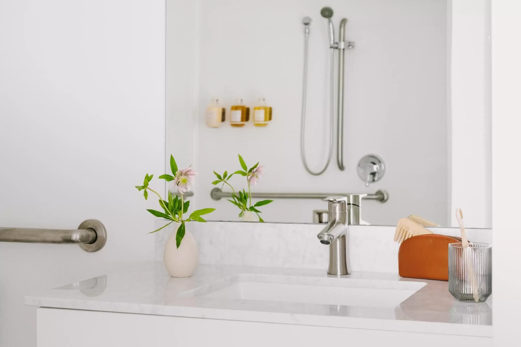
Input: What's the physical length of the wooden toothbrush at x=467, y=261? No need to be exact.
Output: approximately 0.2 m
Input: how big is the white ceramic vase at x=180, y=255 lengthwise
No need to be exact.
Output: approximately 0.1 m
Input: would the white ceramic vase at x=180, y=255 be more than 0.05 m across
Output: yes
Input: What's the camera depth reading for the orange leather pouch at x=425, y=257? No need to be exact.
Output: approximately 1.7 m
